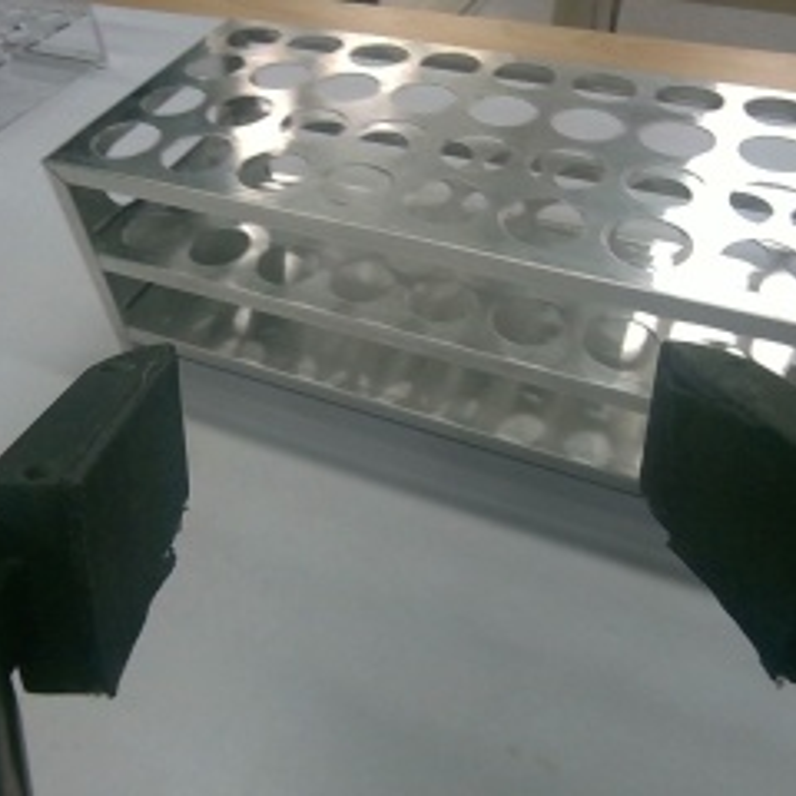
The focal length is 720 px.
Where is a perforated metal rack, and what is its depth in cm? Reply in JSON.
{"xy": [416, 223], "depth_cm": 16.4}
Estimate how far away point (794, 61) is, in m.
0.417
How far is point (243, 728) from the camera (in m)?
0.165
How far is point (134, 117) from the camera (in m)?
0.208
